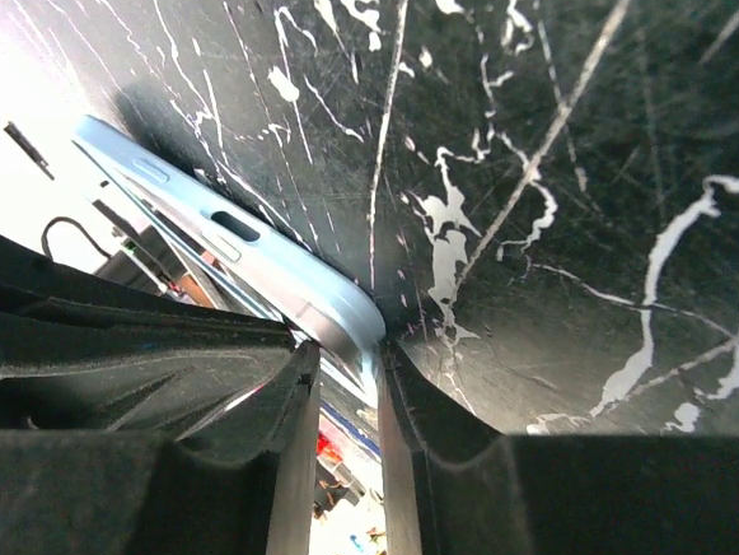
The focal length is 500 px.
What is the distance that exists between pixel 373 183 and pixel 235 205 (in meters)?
0.077

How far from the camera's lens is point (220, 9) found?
0.271 ft

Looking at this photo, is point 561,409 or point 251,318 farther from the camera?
point 251,318

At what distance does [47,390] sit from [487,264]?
13.2 cm

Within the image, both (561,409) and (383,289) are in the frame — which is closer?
(561,409)

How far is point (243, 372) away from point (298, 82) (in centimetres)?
11.0

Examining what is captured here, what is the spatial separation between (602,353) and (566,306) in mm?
10

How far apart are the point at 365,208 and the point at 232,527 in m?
0.064

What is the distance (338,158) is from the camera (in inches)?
3.63

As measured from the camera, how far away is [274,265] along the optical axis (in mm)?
139

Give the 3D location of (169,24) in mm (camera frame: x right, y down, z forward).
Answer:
(-41, -52, 100)

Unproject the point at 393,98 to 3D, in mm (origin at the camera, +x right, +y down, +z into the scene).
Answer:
(3, -25, 69)

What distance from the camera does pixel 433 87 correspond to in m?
0.062

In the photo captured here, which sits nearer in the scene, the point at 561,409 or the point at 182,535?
the point at 182,535

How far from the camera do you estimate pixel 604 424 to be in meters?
0.096

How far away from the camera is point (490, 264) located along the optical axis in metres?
0.083

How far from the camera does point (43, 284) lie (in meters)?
0.139

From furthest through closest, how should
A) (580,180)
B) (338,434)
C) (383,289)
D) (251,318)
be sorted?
1. (338,434)
2. (251,318)
3. (383,289)
4. (580,180)

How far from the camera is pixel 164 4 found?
0.095 meters

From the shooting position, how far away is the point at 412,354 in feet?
0.484

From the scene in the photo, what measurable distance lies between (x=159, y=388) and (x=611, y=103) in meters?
0.148

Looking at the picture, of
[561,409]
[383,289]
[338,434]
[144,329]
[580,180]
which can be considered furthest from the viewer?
[338,434]

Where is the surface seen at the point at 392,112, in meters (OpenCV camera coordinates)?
(0.003, -0.024, 0.072)
